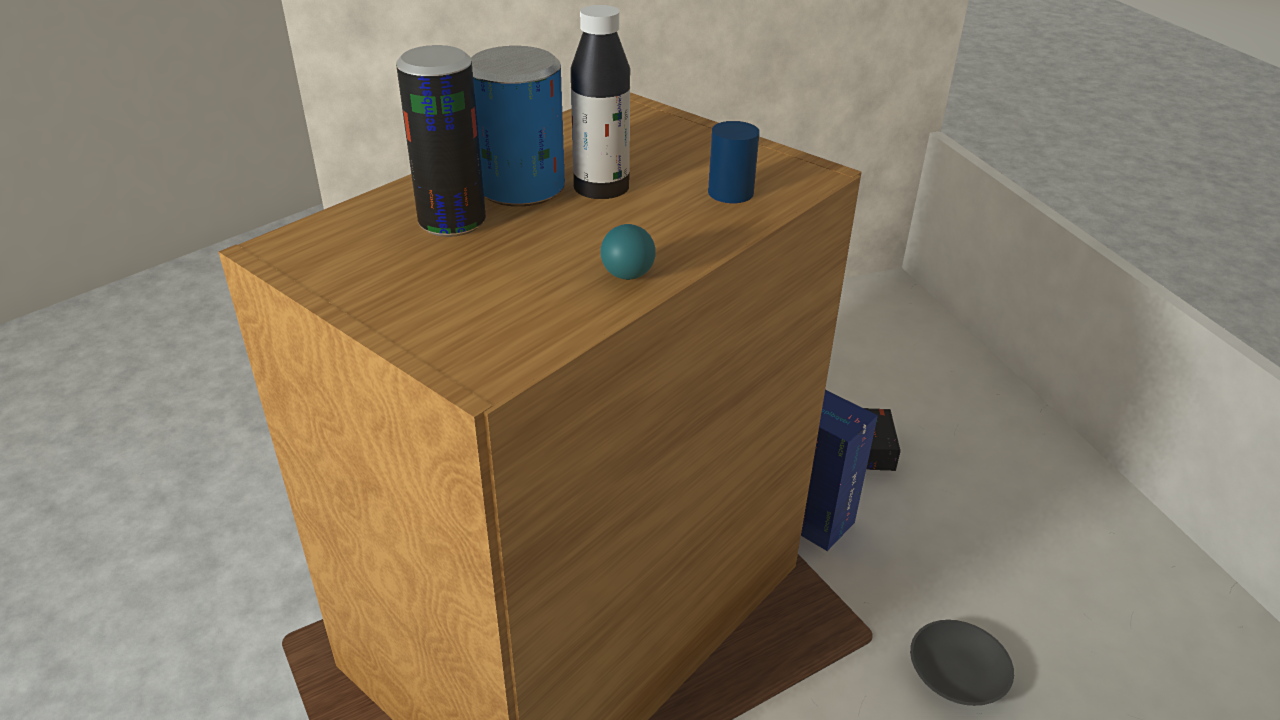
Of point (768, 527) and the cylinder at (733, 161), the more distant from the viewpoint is point (768, 527).
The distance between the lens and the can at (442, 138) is 69.3 cm.
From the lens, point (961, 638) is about 105.9 cm away.
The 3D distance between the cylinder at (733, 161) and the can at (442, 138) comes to 23.3 cm.
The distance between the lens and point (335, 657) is 101.4 cm.
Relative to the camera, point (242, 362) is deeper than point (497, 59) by 203.1 cm.
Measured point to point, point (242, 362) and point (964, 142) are 299.8 cm apart.
